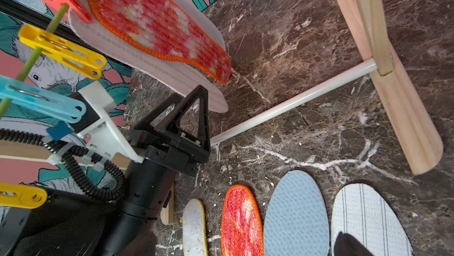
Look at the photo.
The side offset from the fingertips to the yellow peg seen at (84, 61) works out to 0.138 m to the left.
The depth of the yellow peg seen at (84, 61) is 0.178 m.
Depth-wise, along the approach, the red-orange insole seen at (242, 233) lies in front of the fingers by 0.140 m.
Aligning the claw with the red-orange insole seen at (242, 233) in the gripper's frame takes 0.002 m to the left and 0.175 m down.
